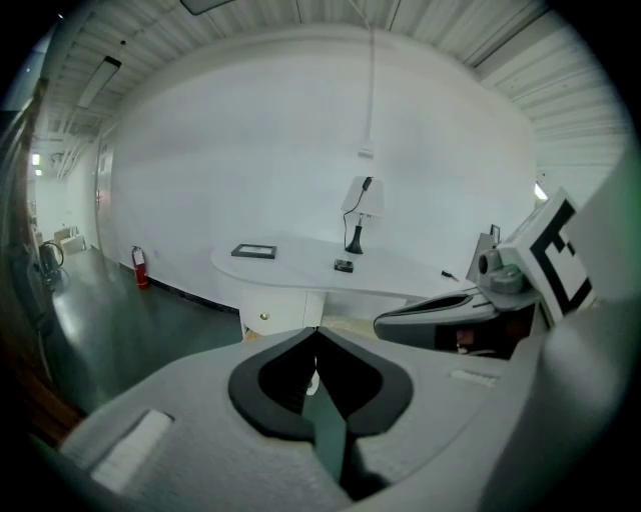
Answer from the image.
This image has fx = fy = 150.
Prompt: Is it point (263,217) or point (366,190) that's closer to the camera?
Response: Point (366,190)

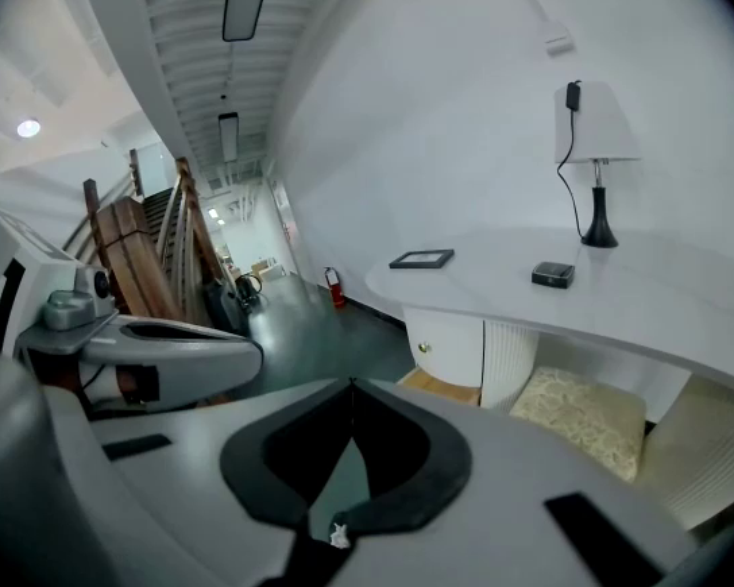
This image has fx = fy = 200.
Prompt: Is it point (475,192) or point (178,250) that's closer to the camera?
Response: Point (475,192)

